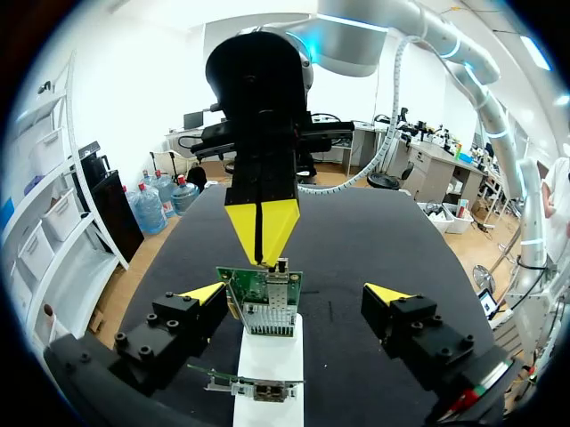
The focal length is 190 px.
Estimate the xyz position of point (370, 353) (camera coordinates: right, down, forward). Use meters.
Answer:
(0.104, 0.187, 0.191)

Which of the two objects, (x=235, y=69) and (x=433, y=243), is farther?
(x=433, y=243)

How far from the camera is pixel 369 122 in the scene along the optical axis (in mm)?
2371

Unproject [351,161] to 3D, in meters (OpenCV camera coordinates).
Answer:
(0.893, -0.873, 2.730)

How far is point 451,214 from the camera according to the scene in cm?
146.1

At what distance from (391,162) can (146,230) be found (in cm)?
285.3

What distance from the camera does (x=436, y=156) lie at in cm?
136.7

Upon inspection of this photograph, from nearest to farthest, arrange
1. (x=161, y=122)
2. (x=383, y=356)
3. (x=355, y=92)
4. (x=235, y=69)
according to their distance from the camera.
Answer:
1. (x=235, y=69)
2. (x=383, y=356)
3. (x=161, y=122)
4. (x=355, y=92)

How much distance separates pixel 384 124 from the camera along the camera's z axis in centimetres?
209.4

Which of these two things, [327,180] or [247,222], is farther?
[327,180]

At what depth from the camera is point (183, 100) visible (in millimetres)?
2147

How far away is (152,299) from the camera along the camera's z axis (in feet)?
0.766

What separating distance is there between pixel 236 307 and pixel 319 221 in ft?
1.022

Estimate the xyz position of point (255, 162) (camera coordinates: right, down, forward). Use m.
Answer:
(-0.028, -0.040, 0.129)

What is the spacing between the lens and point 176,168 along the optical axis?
1624 mm

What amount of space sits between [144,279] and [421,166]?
2090mm

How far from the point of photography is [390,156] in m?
2.056

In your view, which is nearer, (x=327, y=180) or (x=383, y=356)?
(x=383, y=356)

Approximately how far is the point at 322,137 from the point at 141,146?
2.418 metres

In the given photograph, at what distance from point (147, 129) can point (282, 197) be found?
99.89 inches

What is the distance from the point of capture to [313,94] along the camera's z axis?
221.9cm

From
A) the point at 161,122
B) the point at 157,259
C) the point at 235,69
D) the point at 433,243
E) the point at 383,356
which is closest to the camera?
the point at 235,69

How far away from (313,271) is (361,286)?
0.288 ft
